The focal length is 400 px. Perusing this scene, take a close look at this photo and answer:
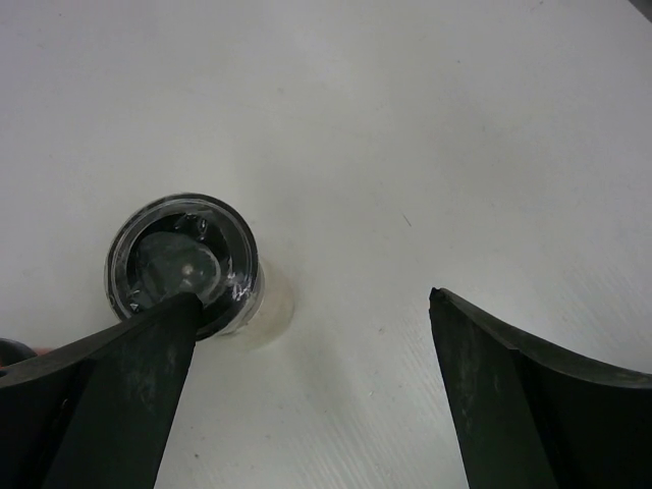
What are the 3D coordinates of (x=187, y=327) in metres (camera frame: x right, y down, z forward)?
(-0.048, 0.027, 0.138)

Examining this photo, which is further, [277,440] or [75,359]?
[277,440]

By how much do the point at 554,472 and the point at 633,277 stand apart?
0.886 ft

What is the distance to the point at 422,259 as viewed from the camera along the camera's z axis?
0.29 meters

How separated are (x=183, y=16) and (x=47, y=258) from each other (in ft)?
0.76

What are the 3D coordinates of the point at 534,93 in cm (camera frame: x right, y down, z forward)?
(16.4, -12.2, 31.6)

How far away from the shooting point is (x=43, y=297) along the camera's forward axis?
29.0 centimetres

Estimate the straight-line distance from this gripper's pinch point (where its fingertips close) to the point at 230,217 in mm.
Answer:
48

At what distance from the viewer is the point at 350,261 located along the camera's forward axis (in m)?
0.29

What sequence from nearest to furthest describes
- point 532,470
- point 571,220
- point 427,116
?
point 532,470 < point 571,220 < point 427,116

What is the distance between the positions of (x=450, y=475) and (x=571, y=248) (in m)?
0.17

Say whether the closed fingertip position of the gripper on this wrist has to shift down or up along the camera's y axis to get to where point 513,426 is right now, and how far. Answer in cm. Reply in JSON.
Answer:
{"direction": "down", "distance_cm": 1.8}

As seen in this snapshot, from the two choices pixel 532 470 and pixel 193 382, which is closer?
pixel 532 470

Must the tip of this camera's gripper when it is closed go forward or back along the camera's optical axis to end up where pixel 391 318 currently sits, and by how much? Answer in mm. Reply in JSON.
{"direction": "forward", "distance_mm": 128}

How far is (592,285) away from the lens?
10.90 inches

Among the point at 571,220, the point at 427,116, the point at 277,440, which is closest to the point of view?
the point at 277,440

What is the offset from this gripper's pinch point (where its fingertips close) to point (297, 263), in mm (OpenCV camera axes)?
(-16, -8, 140)

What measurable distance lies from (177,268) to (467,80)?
0.903 ft

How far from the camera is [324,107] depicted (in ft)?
1.05

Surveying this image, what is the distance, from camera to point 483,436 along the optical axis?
0.10m

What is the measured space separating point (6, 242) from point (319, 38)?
0.969 feet

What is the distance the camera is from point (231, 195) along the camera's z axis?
0.999 feet

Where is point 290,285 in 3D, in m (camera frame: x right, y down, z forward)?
(-0.026, 0.027, 0.285)

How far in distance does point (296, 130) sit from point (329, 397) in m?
0.20

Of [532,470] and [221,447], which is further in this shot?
[221,447]

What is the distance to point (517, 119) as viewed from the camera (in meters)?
0.31

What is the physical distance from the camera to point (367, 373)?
269 mm
